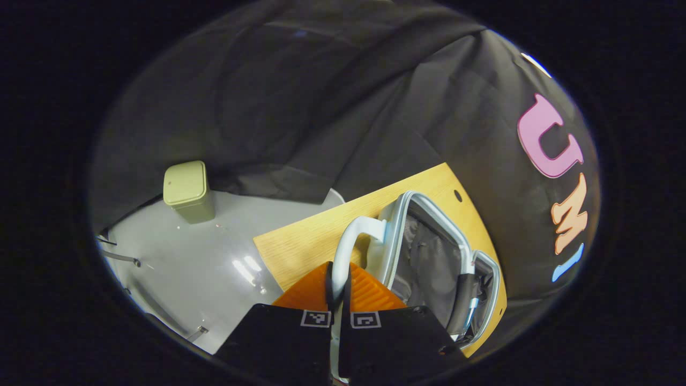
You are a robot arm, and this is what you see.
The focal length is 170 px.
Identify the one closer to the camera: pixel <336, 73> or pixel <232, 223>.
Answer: pixel <336, 73>
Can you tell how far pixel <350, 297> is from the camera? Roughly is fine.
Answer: ~8 cm
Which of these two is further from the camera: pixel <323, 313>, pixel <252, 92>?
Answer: pixel <252, 92>
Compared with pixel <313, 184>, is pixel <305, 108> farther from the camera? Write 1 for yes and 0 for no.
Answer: 0
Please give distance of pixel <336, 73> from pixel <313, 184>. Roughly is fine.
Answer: ~64 cm
